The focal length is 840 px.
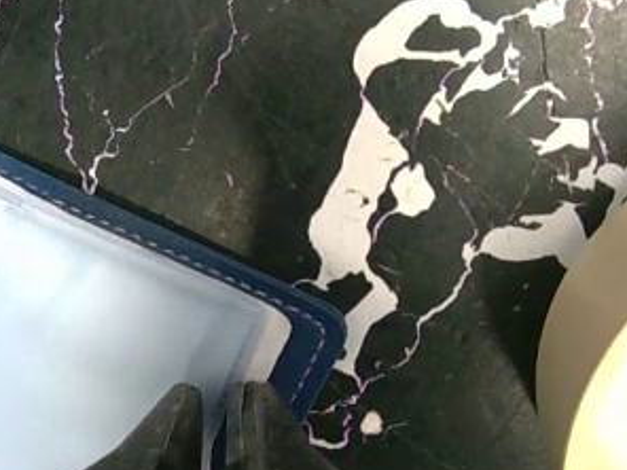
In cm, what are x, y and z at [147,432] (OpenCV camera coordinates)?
(-2.3, 2.7, 11.1)

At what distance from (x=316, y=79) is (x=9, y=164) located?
0.185 ft

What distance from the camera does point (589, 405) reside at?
0.099m

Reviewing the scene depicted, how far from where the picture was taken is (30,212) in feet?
0.479

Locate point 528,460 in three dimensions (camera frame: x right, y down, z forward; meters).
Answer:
(0.039, 0.041, 0.149)

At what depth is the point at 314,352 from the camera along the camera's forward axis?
0.483ft

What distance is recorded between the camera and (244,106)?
0.141m

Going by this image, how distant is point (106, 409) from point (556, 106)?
0.309 feet

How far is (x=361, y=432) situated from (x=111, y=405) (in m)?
0.047

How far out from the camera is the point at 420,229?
0.142 metres

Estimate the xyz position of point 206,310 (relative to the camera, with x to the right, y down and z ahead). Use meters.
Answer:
(-0.019, 0.013, 0.146)

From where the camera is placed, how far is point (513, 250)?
0.463 ft

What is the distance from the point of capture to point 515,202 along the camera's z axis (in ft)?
0.457

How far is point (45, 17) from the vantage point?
5.56 inches

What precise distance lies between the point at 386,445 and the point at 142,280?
0.176 feet

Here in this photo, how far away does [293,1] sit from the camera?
13.6 centimetres
